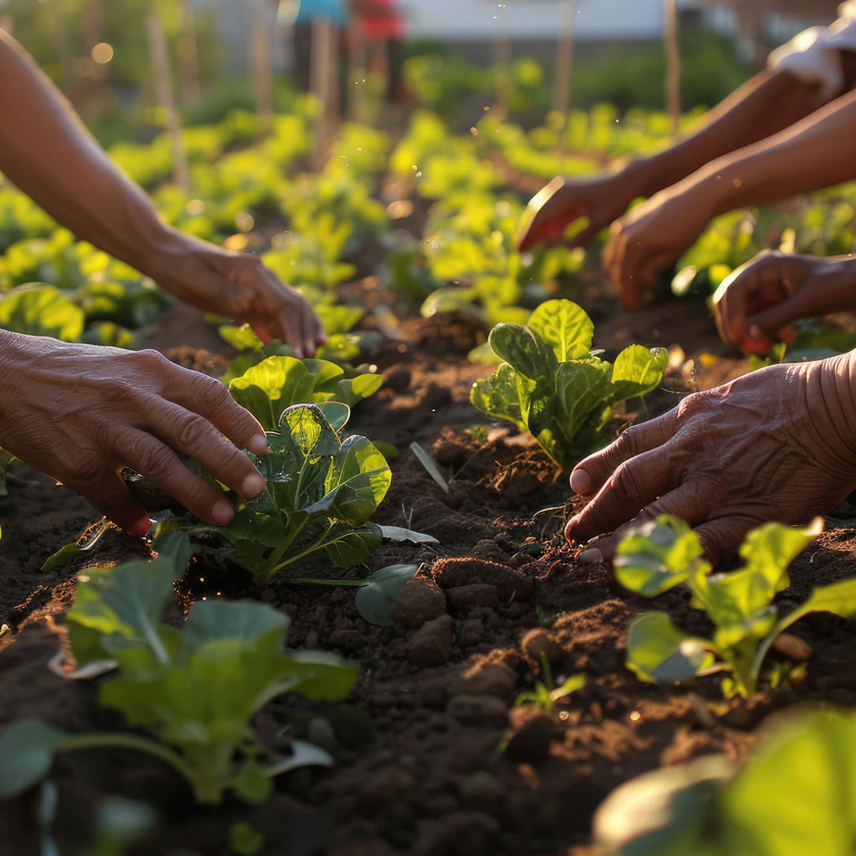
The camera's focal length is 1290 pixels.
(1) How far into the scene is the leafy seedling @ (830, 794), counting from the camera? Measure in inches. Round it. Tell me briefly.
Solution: Relative to the camera, the leafy seedling @ (830, 794) sits at a depth of 17 inches.
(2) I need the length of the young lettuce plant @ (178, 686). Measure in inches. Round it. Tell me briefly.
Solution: From one end to the other, the young lettuce plant @ (178, 686) is roughly 6 inches.
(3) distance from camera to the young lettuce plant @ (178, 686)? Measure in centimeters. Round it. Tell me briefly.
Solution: The camera is separated from the young lettuce plant @ (178, 686) by 55 centimeters.
